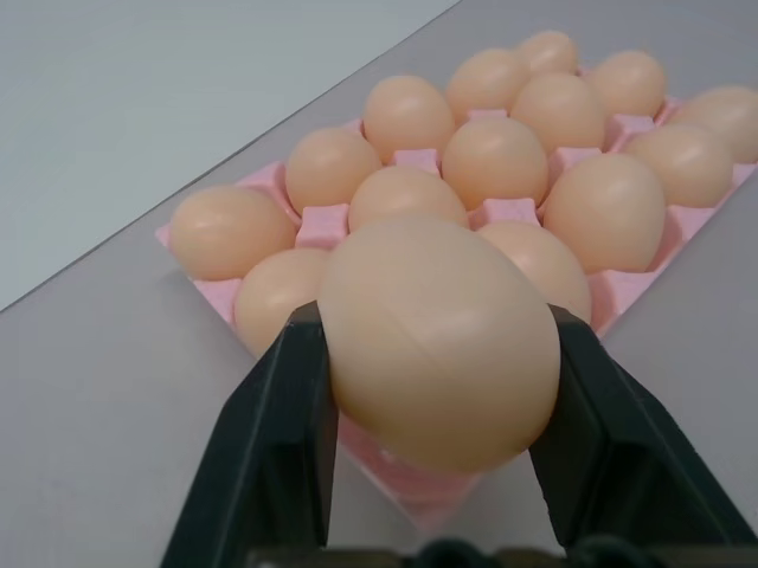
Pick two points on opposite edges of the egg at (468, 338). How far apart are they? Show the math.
Actual span ≈ 3.7 cm
Edge pixels: (329, 363), (554, 323)
Span in pixels = √((554 - 329)² + (363 - 323)²) = 229 px
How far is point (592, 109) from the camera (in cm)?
19.2
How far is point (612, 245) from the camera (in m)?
0.146
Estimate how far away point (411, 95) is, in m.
0.202
